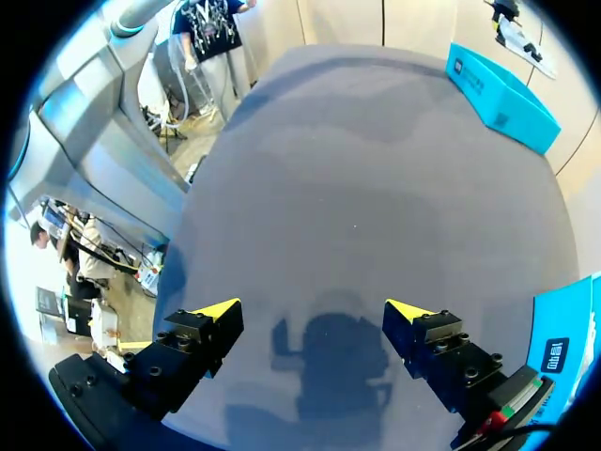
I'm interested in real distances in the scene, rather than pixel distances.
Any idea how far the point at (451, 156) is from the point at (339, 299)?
Somewhere around 30.8 cm.
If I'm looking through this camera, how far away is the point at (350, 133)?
Its depth is about 31.5 cm.
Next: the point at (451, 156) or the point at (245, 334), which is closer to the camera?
The point at (245, 334) is nearer.
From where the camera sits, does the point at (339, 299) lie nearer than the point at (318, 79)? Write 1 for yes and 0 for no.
1
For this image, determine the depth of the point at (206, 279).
Roughly 24.9 cm from the viewpoint.
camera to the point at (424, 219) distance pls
Around 23.9 cm.
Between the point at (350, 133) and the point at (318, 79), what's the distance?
Close to 26.5 cm.
